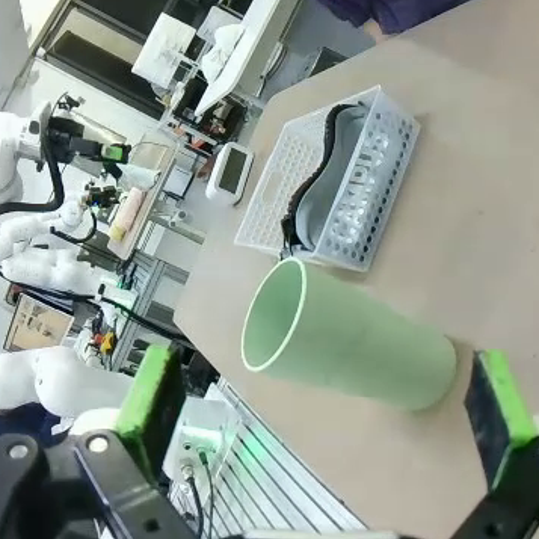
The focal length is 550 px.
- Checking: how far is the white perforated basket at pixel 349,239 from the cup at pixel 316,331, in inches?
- My estimate is 9.8 inches.
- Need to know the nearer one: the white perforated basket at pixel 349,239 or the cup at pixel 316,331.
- The cup is nearer.
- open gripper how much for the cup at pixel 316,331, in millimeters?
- 76 millimeters or so.
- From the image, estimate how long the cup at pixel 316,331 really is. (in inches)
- Around 6.8 inches long.
